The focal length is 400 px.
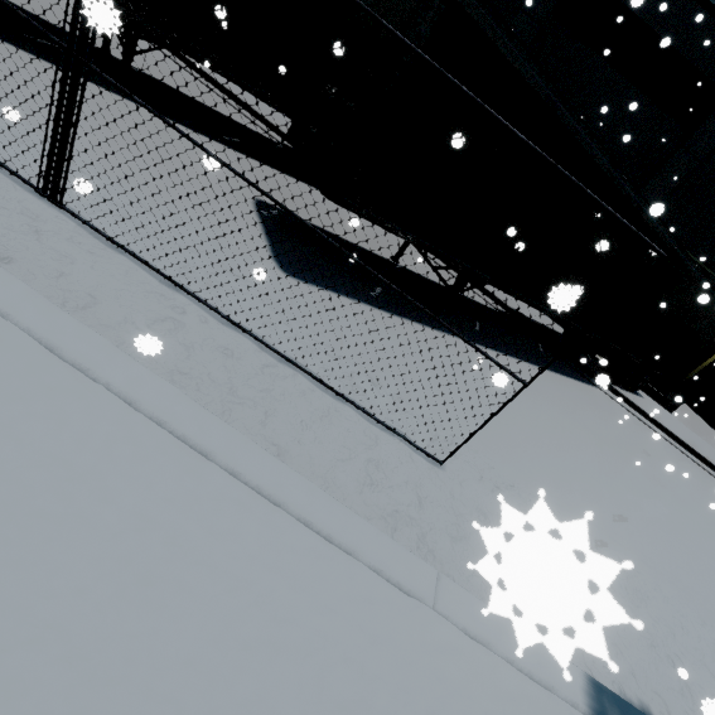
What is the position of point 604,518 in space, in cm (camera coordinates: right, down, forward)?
(405, 265, 633)

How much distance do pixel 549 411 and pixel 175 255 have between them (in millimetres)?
7763

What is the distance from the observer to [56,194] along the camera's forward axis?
14.2ft

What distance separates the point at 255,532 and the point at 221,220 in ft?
17.4

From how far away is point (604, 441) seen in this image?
30.5ft

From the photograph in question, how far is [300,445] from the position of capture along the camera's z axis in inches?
147

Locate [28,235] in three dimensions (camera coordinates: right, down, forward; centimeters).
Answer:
(-298, -110, 385)

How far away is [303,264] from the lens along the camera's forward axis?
712 cm

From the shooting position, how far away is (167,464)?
273cm

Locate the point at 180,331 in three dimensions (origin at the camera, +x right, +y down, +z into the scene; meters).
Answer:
(-1.70, -0.25, 4.00)

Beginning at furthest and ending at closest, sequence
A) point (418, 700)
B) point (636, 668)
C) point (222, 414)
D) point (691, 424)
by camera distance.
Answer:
1. point (691, 424)
2. point (636, 668)
3. point (222, 414)
4. point (418, 700)

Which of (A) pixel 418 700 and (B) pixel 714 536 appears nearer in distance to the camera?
(A) pixel 418 700

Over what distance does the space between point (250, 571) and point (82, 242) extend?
3.62 m

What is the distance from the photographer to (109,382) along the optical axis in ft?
9.59

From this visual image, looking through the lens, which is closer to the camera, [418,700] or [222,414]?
[418,700]

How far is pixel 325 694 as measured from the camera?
222cm

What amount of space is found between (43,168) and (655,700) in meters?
8.51

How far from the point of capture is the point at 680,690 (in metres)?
4.07

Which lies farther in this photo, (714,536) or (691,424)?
(691,424)

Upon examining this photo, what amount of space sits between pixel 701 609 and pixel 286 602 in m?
7.15

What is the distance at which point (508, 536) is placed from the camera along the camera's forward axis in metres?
4.40

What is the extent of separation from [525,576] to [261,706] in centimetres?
224

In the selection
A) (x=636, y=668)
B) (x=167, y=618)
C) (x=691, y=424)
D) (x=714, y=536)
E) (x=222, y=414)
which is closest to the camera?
(x=167, y=618)
